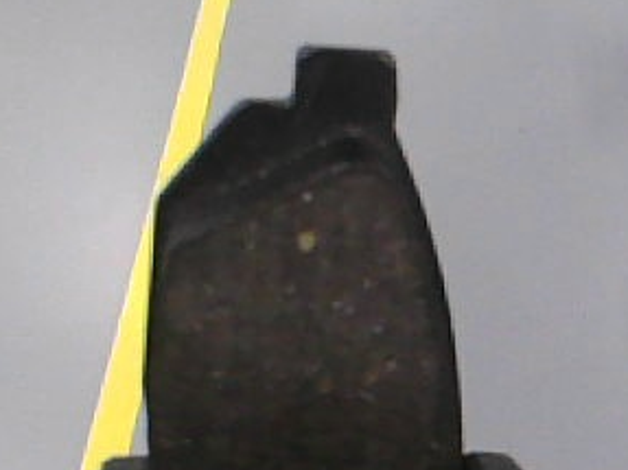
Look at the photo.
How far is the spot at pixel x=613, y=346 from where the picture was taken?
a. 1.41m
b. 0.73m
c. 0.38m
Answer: a
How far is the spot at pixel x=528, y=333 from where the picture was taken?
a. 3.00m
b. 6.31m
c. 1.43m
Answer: c
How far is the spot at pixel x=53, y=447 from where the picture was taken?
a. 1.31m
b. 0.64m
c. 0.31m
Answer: a
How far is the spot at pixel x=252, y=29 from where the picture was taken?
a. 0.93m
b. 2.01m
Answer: b
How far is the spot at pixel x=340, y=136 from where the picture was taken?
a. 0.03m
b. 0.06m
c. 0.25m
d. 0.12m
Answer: d
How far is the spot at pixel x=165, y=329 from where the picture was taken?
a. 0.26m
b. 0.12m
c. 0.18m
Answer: b
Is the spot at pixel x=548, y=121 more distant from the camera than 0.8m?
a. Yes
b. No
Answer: a
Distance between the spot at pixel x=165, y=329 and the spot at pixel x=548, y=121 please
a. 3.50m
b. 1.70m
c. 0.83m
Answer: b
